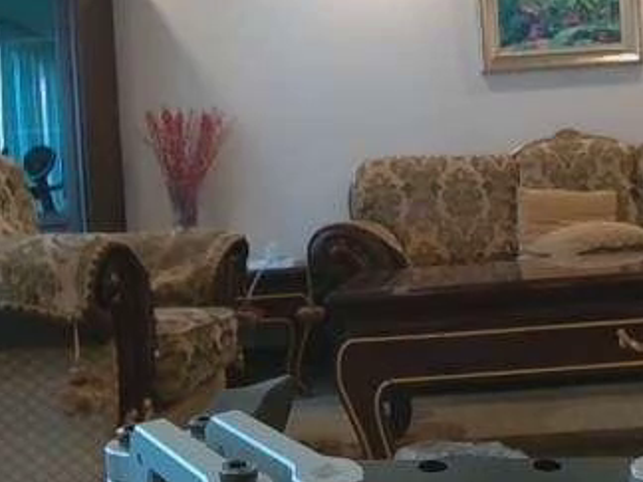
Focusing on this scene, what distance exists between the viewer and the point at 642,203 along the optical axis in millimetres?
3417

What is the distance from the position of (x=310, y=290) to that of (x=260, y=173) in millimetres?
1096

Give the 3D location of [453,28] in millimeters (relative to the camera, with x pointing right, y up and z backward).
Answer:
(659, 1060, -3832)

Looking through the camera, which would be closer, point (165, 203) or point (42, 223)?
point (42, 223)

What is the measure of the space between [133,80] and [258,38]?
0.657 m

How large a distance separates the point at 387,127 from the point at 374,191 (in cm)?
45.0

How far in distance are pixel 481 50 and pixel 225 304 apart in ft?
6.856

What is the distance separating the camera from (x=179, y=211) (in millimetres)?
3841

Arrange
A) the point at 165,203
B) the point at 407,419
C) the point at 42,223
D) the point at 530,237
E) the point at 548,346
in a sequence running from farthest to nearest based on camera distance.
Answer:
the point at 165,203
the point at 42,223
the point at 530,237
the point at 407,419
the point at 548,346

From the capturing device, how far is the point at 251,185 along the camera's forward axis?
13.028ft

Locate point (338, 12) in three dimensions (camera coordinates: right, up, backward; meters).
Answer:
(0.090, 1.142, -3.911)

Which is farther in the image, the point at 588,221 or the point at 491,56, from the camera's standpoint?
the point at 491,56

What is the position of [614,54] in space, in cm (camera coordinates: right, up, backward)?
(145.1, 92.8, -371.3)

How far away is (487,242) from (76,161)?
6.151 ft

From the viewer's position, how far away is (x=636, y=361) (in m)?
1.645

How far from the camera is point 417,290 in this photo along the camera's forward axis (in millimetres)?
1667

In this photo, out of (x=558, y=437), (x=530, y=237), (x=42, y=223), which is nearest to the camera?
(x=558, y=437)

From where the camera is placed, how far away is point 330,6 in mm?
3916

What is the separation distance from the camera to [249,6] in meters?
3.971

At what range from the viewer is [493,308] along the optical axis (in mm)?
1666

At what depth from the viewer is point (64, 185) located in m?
3.703

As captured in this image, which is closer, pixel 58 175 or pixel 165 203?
pixel 58 175

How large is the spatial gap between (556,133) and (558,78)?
0.936 feet
